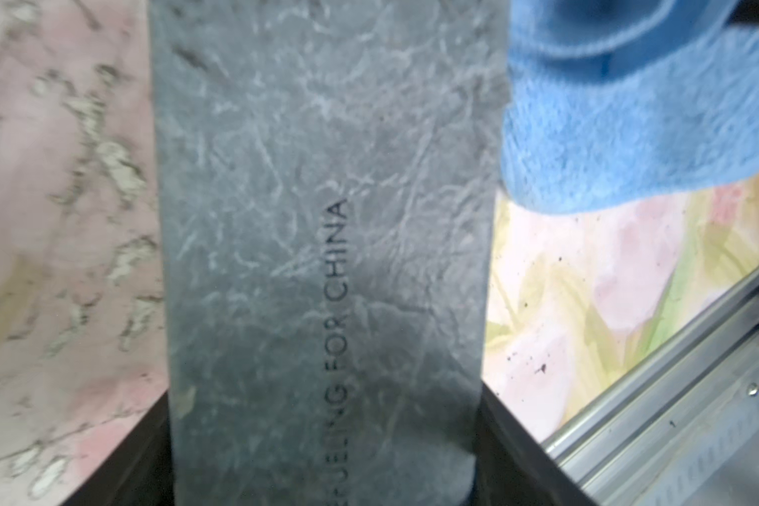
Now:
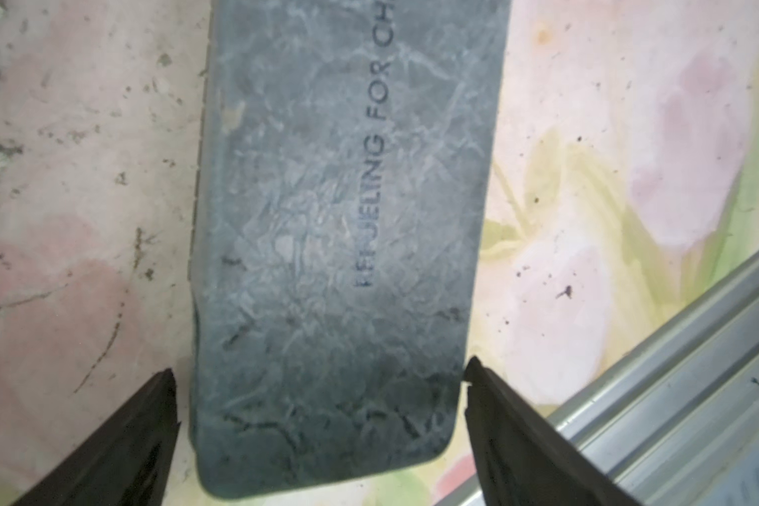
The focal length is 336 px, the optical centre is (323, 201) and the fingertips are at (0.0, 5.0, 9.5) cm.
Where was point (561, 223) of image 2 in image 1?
[542, 319]
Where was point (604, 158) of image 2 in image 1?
[576, 271]
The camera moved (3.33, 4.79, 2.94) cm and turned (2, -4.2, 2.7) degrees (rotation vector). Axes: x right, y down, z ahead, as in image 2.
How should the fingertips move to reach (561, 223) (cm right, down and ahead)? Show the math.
Same point in image 1: (542, 319)
Lens distortion: small, but non-square pixels can throw off triangulation
Depth by eye ≈ 12.8 cm
Right of the camera = (x − centre x) × depth / focal length = (561 − 323) × 12.8 / 336 = 9.1 cm
Down from the camera = (y − centre y) × depth / focal length = (223 − 201) × 12.8 / 336 = 0.8 cm
Offset = (right, down, depth) − fingertips = (9.1, 0.8, 12.8) − (0.0, 5.0, 9.5) = (9.1, -4.2, 3.3) cm
Between the fingers? no
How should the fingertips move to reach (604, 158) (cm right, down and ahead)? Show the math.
Same point in image 1: (576, 271)
Lens distortion: small, but non-square pixels can throw off triangulation
Depth by eye ≈ 12.9 cm
Right of the camera = (x − centre x) × depth / focal length = (604 − 323) × 12.9 / 336 = 10.8 cm
Down from the camera = (y − centre y) × depth / focal length = (158 − 201) × 12.9 / 336 = -1.7 cm
Offset = (right, down, depth) − fingertips = (10.8, -1.7, 12.9) − (0.0, 5.0, 9.5) = (10.8, -6.7, 3.4) cm
Between the fingers? no
